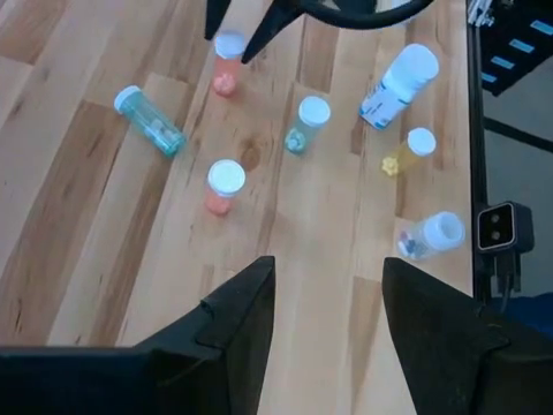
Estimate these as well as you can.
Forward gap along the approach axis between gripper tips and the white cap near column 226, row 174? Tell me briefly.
0.171 meters more.
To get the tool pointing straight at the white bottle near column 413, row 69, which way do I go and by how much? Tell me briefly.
0.092 meters right and 0.061 meters up in the gripper's frame.
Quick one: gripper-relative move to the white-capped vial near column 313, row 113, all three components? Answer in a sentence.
Head 0.001 meters left, 0.025 meters up and 0.232 meters forward.
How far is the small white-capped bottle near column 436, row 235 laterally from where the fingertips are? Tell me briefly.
About 0.104 meters right, I think.
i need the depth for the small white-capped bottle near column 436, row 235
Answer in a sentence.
It's about 0.321 meters away.
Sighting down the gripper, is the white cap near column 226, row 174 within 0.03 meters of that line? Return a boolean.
False
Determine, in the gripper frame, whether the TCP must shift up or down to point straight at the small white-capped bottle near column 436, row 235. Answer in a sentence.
To aim directly at the small white-capped bottle near column 436, row 235, the end effector must shift, in its own frame, down.
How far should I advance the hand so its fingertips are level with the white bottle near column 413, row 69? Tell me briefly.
0.272 meters from the fingertips.
